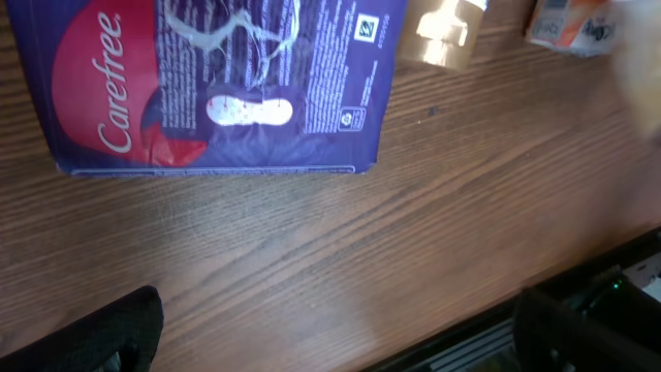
the pack located at (187, 87) fingertip range - 8 cm
